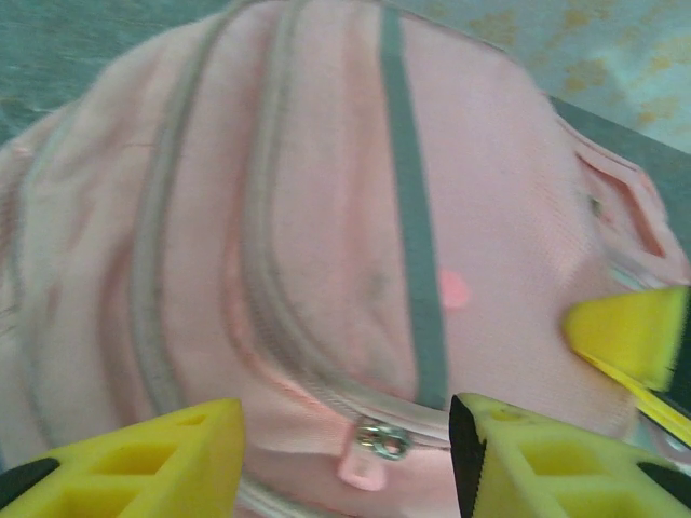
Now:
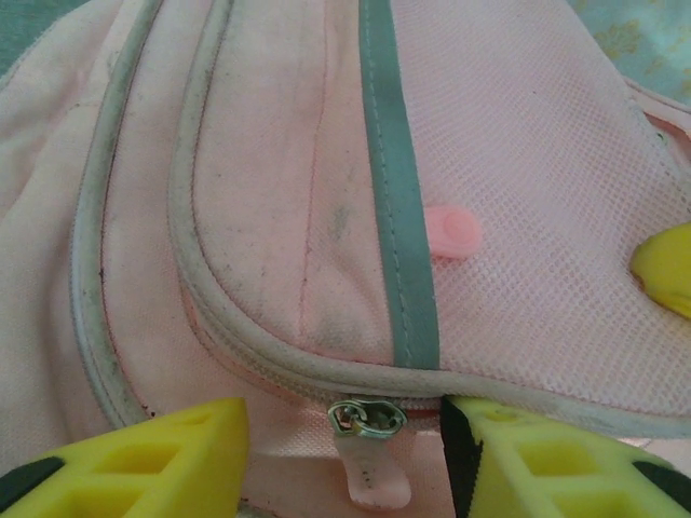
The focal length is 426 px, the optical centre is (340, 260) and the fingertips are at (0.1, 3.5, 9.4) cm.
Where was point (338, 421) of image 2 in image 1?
[360, 437]
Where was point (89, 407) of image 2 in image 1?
[141, 410]
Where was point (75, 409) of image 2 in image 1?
[128, 412]
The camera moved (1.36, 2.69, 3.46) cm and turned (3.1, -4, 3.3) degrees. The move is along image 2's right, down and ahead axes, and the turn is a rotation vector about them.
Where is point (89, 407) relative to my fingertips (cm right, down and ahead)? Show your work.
Same point in image 1: (141, 410)
Lens distortion: small
Without the rotation = (141, 410) rotated by (-3.1, 4, -3.3) degrees = (182, 442)
Shift in x = 182 - 89 = 93 px
Pixels from centre = 182 - 340 = -158 px
Depth = (focal length · move right - pixels from centre · move ahead) / shift = (426 · 1.36 - (-158) · 3.46) / 93 = (579.36 - (-546.68)) / 93 = 1126.04 / 93 = 12.1 cm
Right of the camera = (x - centre x) · depth / focal length = (89 - 340) · 12.1 / 426 = -7.1 cm
Down from the camera = (y - centre y) · depth / focal length = (407 - 260) · 12.1 / 426 = 4.2 cm
From the fingertips = (right, down, depth) - fingertips = (-7.1, 4.2, 12.1) - (0.1, 3.5, 9.4) = (-7.2, 0.7, 2.7) cm
Between the fingers? no
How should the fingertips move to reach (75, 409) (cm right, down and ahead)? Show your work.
Same point in image 1: (128, 412)
Lens distortion: small
Without the rotation = (128, 412) rotated by (-3.1, 4, -3.3) degrees = (169, 444)
Shift in x = 169 - 75 = 94 px
Pixels from centre = 169 - 340 = -171 px
Depth = (focal length · move right - pixels from centre · move ahead) / shift = (426 · 1.36 - (-171) · 3.46) / 94 = (579.36 - (-591.66)) / 94 = 1171.02 / 94 = 12.5 cm
Right of the camera = (x - centre x) · depth / focal length = (75 - 340) · 12.5 / 426 = -7.8 cm
Down from the camera = (y - centre y) · depth / focal length = (409 - 260) · 12.5 / 426 = 4.4 cm
From the fingertips = (right, down, depth) - fingertips = (-7.8, 4.4, 12.5) - (0.1, 3.5, 9.4) = (-7.9, 0.9, 3.1) cm
Between the fingers? no
